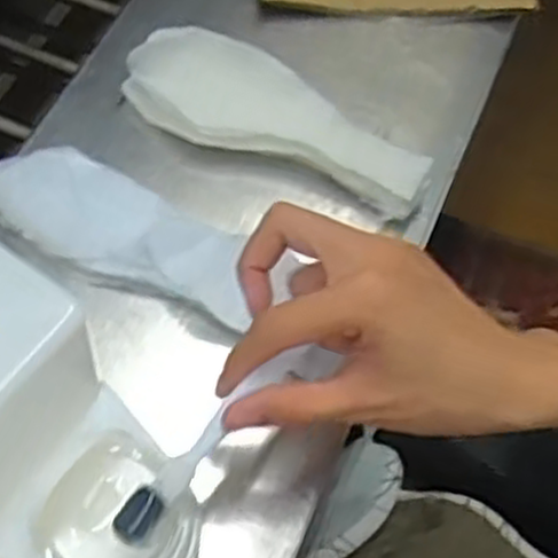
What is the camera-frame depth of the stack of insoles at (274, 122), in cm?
51.7
